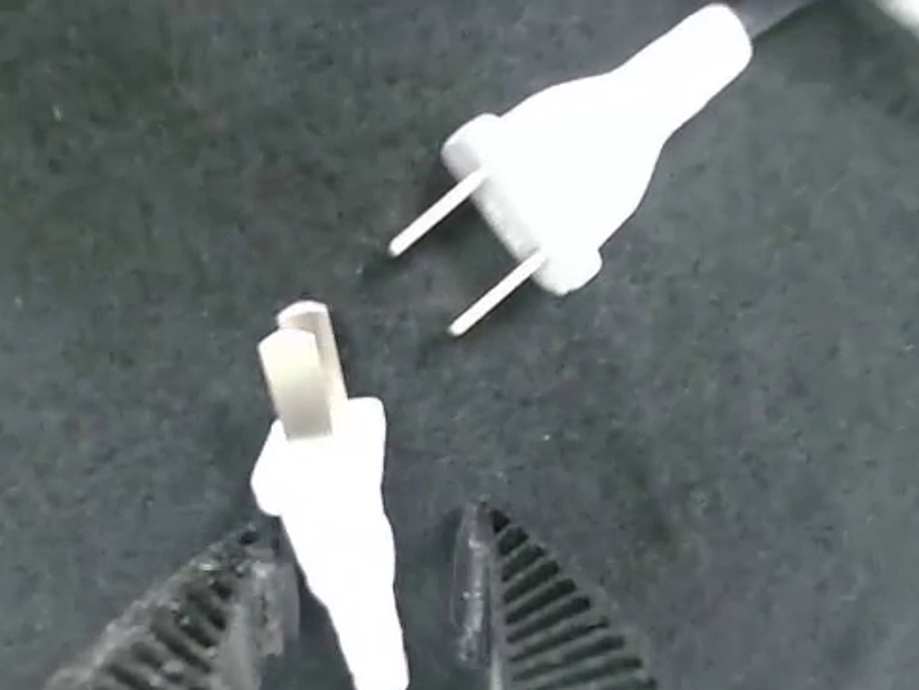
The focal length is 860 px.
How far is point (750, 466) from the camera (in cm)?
13.1
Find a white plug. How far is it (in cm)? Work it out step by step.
Position in the image: (557, 170)
Edge pixels: (544, 92), (612, 234)
Apparent size = sqrt((612 - 544)**2 + (234 - 92)**2) = 157 px
Actual size ~ 1.9 cm
Distance from the camera = focal length * actual size / apparent size = 860 * 1.9 / 157 = 10.4 cm
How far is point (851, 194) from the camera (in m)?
0.125
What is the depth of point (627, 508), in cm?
12.8
